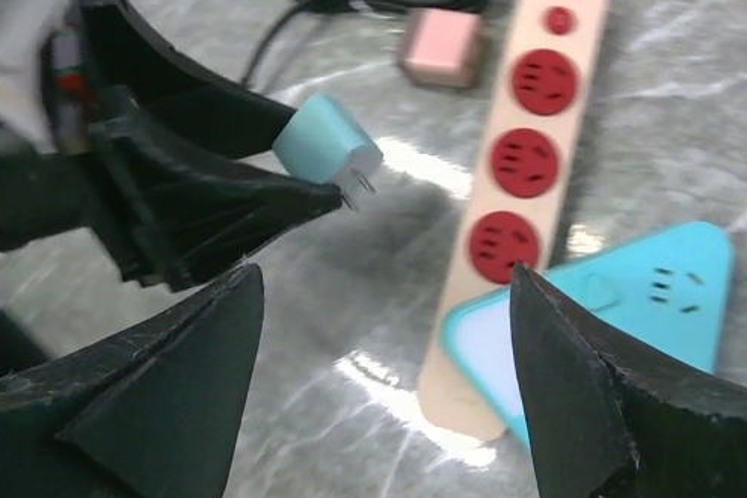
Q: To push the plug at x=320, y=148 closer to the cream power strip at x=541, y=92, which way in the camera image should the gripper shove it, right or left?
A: right
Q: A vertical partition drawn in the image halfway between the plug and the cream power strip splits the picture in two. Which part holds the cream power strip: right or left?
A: right
